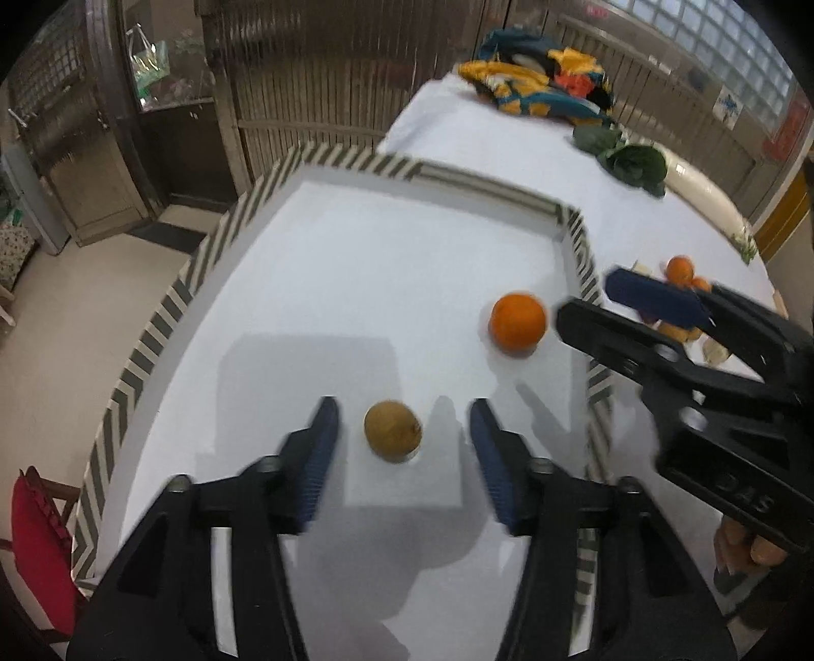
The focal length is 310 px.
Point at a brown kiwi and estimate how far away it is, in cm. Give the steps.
Pixel: (393, 431)
Opposite edges: (366, 439), (420, 423)
Apparent size = √((420 - 366)² + (439 - 423)²) = 56 px
Real size ≈ 2.4 cm
Distance from the camera = focal length · real size / apparent size = 310 · 2.4 / 56 = 13.3 cm
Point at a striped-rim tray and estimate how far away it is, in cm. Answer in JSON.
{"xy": [168, 310], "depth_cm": 13.0}
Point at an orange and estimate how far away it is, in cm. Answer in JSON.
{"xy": [518, 322], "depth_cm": 15.2}
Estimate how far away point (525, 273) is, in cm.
20.3
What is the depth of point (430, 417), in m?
0.149
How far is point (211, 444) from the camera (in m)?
0.128
